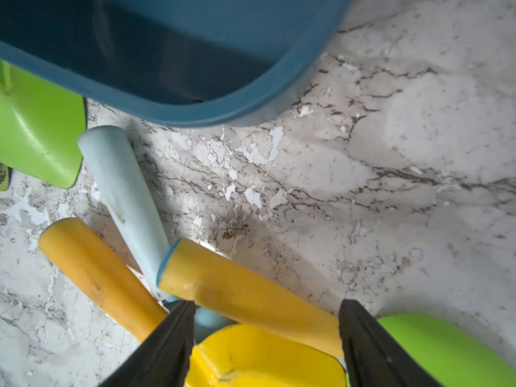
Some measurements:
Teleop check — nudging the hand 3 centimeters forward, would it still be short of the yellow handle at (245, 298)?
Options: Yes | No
No

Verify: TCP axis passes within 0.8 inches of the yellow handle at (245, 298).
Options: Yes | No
Yes

